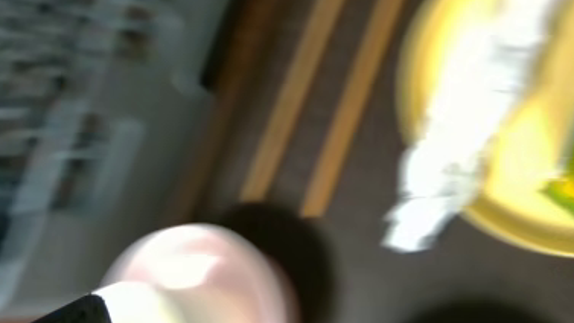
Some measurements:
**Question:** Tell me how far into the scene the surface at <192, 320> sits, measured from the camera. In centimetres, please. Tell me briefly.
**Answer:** The surface at <192, 320> is at a depth of 25.6 centimetres.

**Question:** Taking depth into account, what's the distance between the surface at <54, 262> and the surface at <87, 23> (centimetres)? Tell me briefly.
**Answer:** The 3D distance between the surface at <54, 262> and the surface at <87, 23> comes to 20.0 centimetres.

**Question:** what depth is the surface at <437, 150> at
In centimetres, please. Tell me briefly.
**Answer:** From where the picture was taken, the surface at <437, 150> is about 25.3 centimetres away.

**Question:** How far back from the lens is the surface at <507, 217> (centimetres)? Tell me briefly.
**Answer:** In this image, the depth of the surface at <507, 217> is roughly 25.8 centimetres.

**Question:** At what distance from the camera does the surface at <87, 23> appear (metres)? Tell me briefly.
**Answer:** The surface at <87, 23> has a depth from the camera of 0.411 metres.

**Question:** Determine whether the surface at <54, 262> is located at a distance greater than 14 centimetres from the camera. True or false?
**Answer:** True

